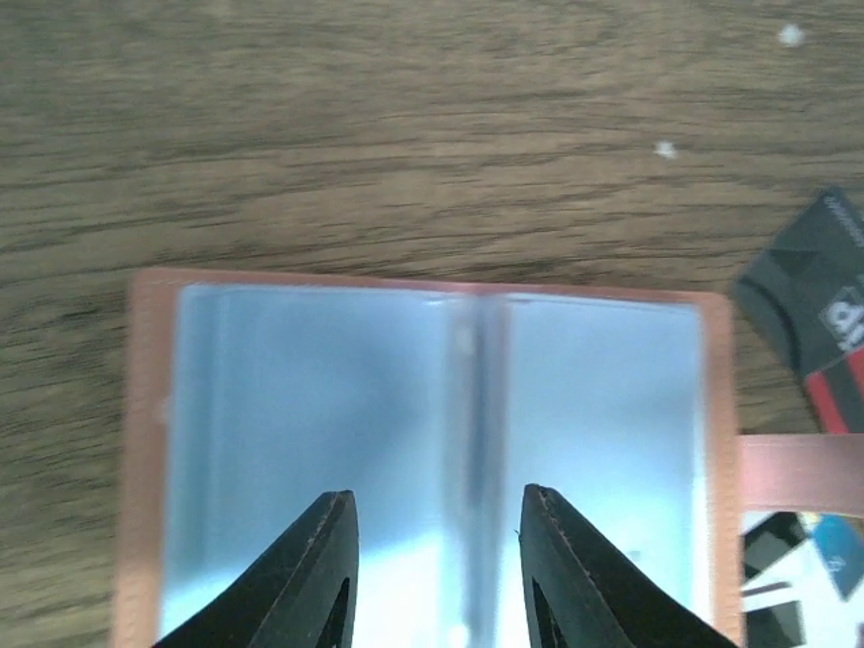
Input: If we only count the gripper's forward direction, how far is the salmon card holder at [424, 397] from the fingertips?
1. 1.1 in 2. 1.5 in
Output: 2
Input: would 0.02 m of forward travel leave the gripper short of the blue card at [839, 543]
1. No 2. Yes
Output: 2
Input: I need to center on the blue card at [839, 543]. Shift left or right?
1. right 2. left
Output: 1
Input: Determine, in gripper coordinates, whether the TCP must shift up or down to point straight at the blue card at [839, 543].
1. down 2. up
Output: 1
